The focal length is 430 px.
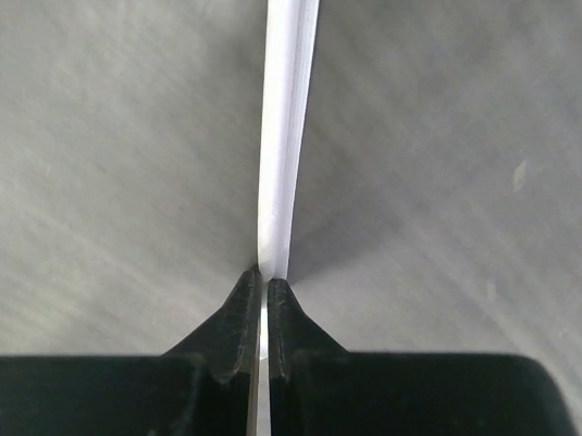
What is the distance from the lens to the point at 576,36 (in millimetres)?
106

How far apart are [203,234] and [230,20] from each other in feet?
0.216

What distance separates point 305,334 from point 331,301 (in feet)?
0.237

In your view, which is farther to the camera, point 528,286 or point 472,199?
point 528,286

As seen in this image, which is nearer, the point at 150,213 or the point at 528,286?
the point at 150,213

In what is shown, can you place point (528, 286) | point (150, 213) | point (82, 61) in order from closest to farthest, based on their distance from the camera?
1. point (82, 61)
2. point (150, 213)
3. point (528, 286)

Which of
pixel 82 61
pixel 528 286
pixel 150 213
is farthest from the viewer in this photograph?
pixel 528 286

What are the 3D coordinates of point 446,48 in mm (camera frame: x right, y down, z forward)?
(38, -41, 107)

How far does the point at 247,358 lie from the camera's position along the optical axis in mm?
76

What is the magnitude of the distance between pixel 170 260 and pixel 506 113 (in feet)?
0.367

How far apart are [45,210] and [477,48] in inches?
5.17

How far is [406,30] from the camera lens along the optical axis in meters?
0.104

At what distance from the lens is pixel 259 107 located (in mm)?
114

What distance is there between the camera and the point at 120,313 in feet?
0.529

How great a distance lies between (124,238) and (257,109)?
64 mm

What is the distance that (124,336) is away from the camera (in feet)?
0.556

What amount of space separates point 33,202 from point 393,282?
0.405ft

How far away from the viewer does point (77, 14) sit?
0.323ft

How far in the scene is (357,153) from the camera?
12.3cm

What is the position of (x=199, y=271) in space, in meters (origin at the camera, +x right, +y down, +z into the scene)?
(-0.032, 0.019, 0.149)

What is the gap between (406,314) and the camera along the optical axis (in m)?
0.166

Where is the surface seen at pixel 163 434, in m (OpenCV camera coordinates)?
(-0.009, 0.016, 0.030)

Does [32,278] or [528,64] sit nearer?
[528,64]
